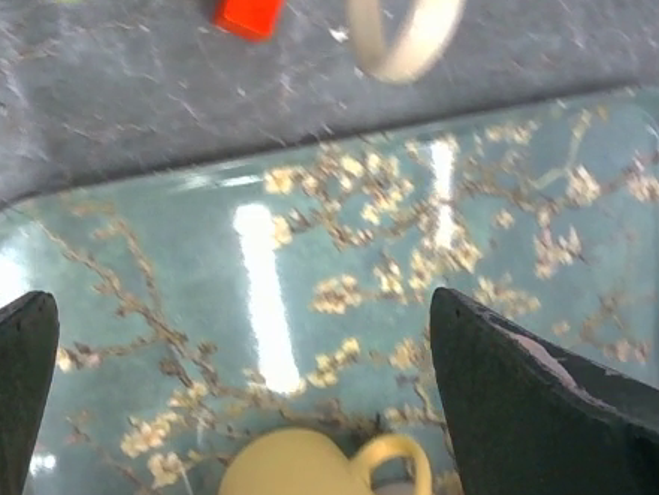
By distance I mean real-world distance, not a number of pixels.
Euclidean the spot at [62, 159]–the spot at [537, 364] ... 263 mm.
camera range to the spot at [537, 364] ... 102 mm.
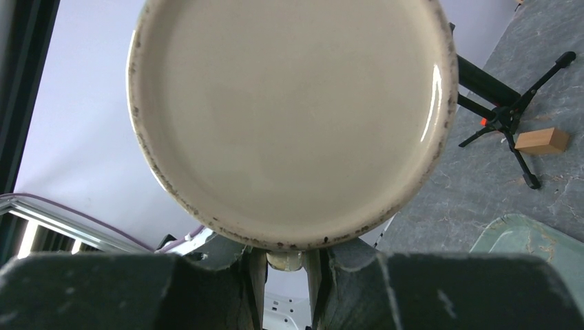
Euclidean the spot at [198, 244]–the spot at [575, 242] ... 426 mm.
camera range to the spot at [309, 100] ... 85 mm.
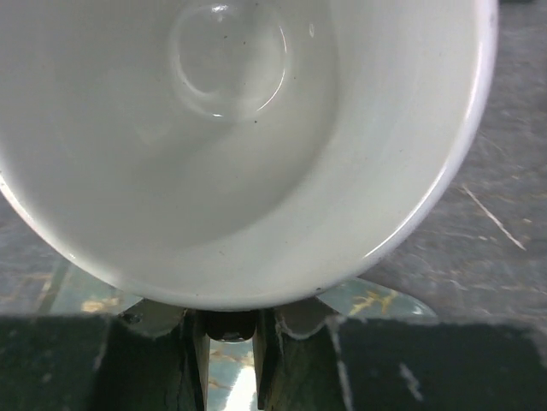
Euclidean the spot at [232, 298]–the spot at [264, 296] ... 7 mm.
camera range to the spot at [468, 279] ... 322 mm.
